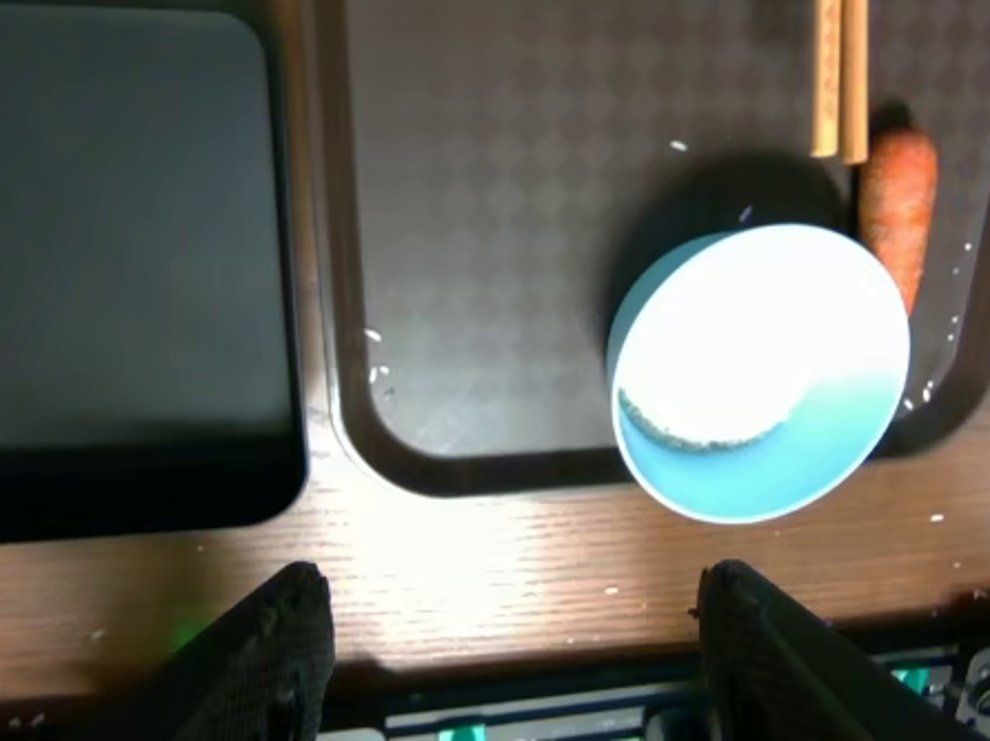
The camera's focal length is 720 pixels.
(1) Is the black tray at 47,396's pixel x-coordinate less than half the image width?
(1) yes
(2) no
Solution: 1
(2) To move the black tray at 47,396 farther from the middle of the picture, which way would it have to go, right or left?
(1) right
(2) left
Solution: 2
